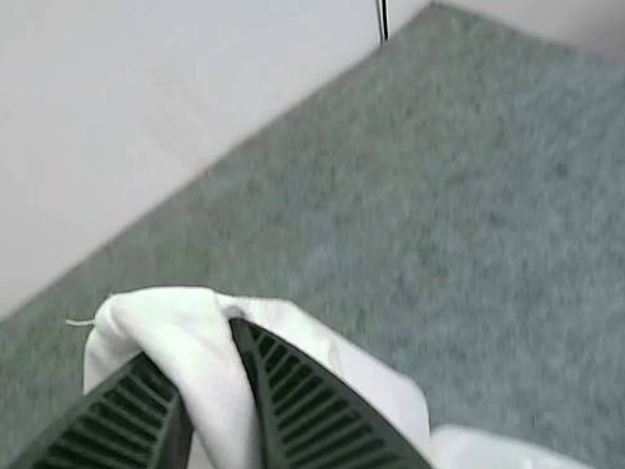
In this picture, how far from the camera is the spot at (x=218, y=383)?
Close to 10.9 centimetres.
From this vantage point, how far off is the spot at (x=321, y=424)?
9.7 centimetres.
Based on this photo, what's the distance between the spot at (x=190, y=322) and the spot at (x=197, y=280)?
It comes to 30.6 centimetres.
